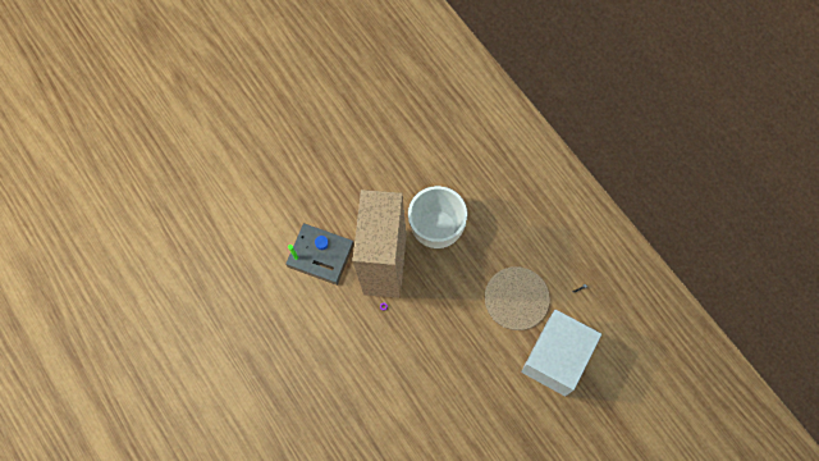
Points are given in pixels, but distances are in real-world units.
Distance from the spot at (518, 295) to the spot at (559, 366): 0.14 m
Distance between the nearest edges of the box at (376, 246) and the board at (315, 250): 0.02 m
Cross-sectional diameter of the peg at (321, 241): 0.02 m
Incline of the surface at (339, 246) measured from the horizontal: 0 deg
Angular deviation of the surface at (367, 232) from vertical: 90 deg
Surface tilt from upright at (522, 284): 90 deg
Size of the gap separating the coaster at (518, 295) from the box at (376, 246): 0.12 m
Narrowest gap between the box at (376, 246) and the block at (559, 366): 0.20 m
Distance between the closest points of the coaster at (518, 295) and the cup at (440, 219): 0.07 m
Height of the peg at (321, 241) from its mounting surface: 0.01 m
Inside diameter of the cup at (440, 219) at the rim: 0.07 m
